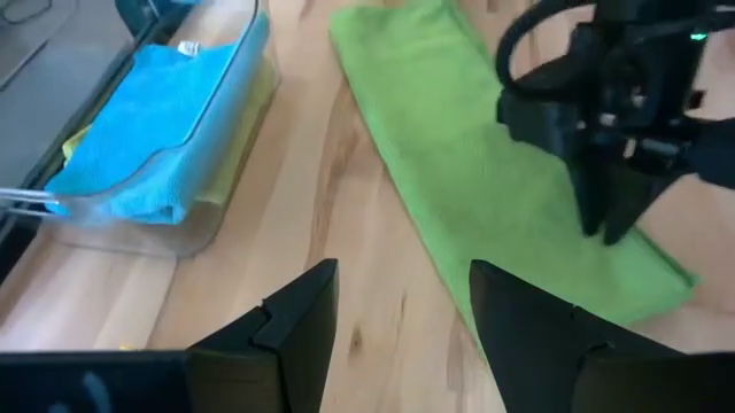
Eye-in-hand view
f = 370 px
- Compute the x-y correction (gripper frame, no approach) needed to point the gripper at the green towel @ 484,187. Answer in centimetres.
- right by 8.2 cm, down by 3.1 cm
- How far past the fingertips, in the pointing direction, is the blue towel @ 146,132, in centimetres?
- approx. 21.7 cm
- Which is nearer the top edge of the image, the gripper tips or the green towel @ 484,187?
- the green towel @ 484,187
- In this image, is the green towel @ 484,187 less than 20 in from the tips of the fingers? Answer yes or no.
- yes
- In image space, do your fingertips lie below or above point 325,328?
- above
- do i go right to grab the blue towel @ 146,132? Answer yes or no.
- no
